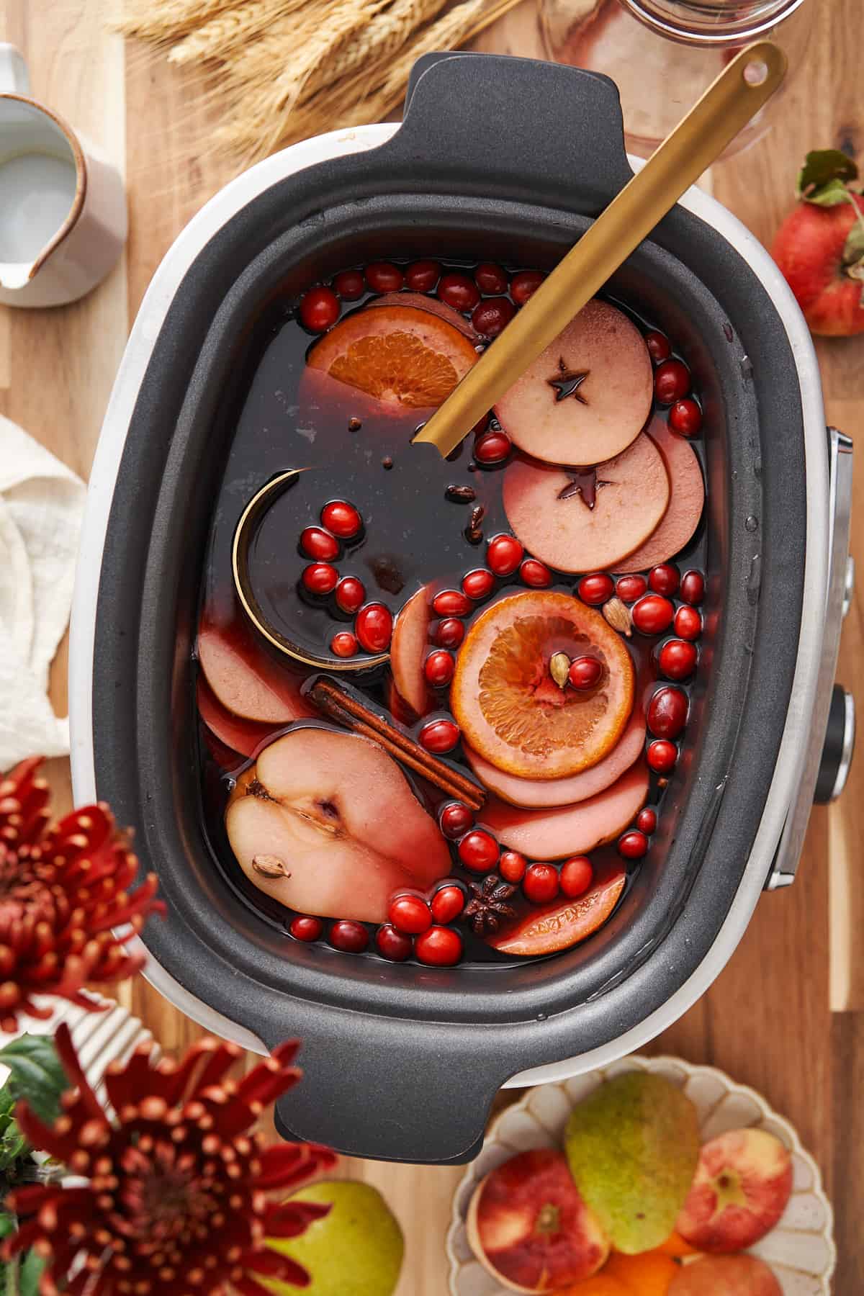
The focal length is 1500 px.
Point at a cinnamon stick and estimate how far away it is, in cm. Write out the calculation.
Pixel: (394, 741)
Endpoints: (312, 685), (483, 803)
Size in pixels = √((483 - 312)² + (803 - 685)²) = 208 px
Real size ≈ 8.5 cm
Depth = focal length · real size / size in pixels = 1500 · 8.5 / 208 = 61.3 cm
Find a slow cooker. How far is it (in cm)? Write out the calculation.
Pixel: (762, 607)
Endpoints: (443, 1159), (489, 63)
Size in pixels = √((489 - 443)² + (1159 - 63)²) = 1097 px
Real size ≈ 40.5 cm
Depth = focal length · real size / size in pixels = 1500 · 40.5 / 1097 = 55.4 cm
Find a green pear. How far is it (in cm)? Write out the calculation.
Pixel: (633, 1156)
Endpoints: (633, 1071), (635, 1253)
Size in pixels = √((635 - 633)² + (1253 - 1071)²) = 182 px
Real size ≈ 7.8 cm
Depth = focal length · real size / size in pixels = 1500 · 7.8 / 182 = 64.3 cm
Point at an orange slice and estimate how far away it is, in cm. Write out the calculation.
Pixel: (395, 356)
Endpoints: (312, 348), (473, 363)
Size in pixels = √((473 - 312)² + (363 - 348)²) = 162 px
Real size ≈ 6.6 cm
Depth = focal length · real size / size in pixels = 1500 · 6.6 / 162 = 61.1 cm
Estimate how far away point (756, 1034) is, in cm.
66.5
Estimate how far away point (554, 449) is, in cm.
60.9
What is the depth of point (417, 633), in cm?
61.6
